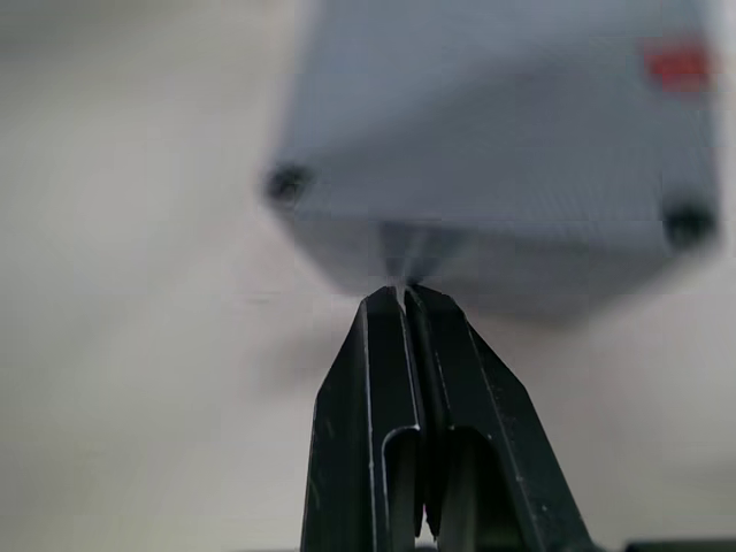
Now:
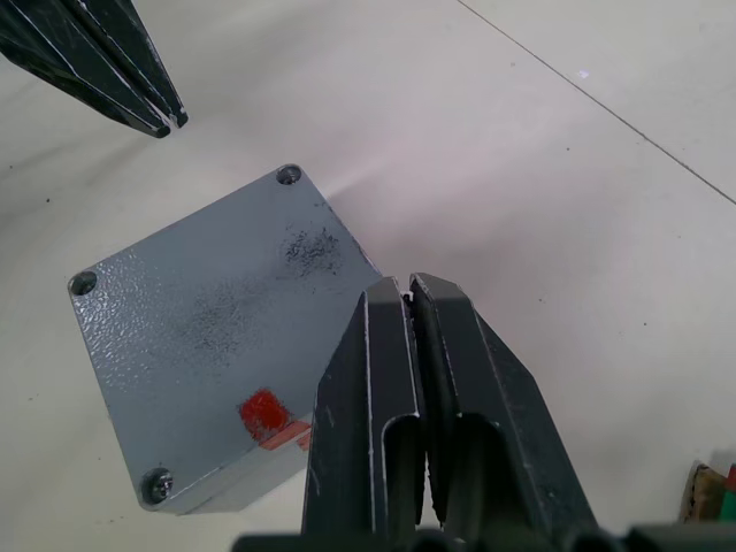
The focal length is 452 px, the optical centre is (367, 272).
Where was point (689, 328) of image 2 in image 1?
out of view
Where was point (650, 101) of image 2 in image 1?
out of view
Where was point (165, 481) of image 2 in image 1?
moved
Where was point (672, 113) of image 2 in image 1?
out of view
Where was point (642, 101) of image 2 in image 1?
out of view
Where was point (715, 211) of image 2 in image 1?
out of view
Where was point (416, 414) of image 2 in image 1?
on the gripper
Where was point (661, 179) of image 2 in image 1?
out of view
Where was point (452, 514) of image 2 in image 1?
on the gripper
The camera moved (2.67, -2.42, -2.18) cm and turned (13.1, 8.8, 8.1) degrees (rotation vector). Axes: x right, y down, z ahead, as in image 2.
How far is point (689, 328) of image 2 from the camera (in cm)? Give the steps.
Same point in image 1: out of view, so can't triangulate
Estimated depth ≈ 16.3 cm
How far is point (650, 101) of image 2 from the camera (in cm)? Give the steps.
Same point in image 1: out of view, so can't triangulate
Estimated depth ≈ 22.2 cm
